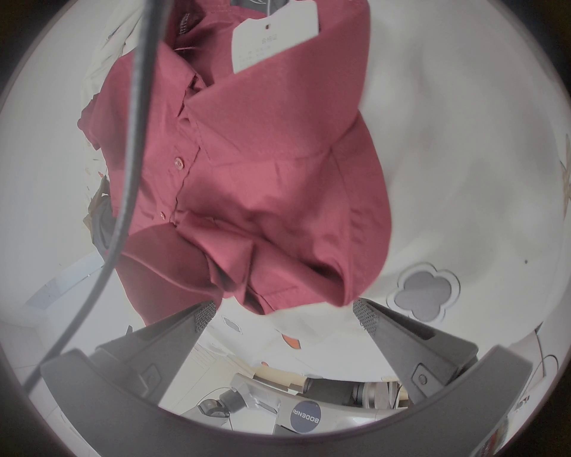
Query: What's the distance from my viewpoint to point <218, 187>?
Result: approx. 104 mm
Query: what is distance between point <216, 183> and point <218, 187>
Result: approx. 3 mm
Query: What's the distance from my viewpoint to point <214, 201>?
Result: approx. 111 mm
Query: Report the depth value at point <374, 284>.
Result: approx. 83 mm
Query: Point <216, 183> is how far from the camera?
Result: approx. 104 mm
